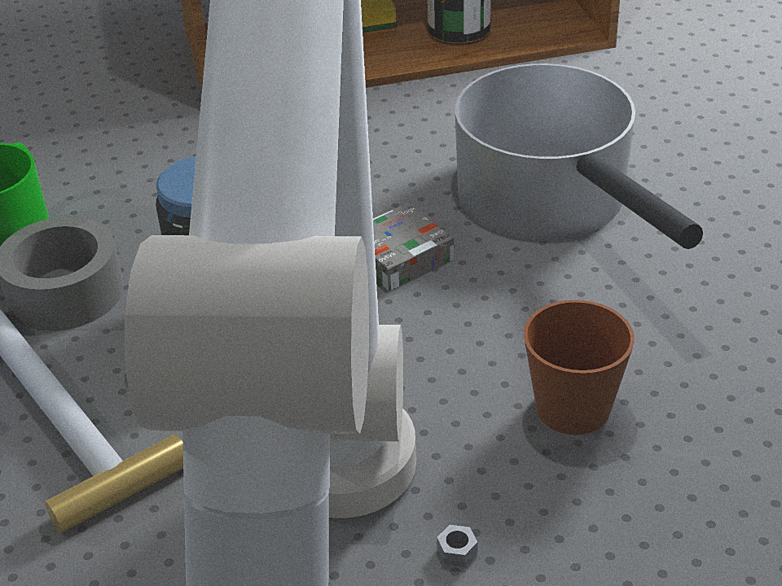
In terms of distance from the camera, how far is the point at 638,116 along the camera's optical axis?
1.37m

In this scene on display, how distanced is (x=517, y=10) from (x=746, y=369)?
0.64 metres

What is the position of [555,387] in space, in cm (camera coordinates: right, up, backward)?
(12.6, -7.3, -97.7)

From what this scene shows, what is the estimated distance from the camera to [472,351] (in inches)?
43.12

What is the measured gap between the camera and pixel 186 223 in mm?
1046

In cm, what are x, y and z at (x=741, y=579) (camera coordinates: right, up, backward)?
(24.7, -20.2, -90.2)

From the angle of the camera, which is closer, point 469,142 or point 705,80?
point 469,142

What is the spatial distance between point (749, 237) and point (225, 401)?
796mm

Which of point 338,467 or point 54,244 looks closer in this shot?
point 338,467

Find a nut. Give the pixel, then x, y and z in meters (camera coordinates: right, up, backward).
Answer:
(457,537), at (0.048, -0.179, -0.933)

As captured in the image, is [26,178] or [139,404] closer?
[139,404]

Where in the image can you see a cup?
[577, 348]

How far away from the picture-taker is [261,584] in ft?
1.81

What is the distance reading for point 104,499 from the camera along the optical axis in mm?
958

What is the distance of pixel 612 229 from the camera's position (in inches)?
48.04

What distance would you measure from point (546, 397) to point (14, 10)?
38.09 inches

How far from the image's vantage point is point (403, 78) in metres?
1.44

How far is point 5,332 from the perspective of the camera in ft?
3.60

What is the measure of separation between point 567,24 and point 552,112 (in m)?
0.25
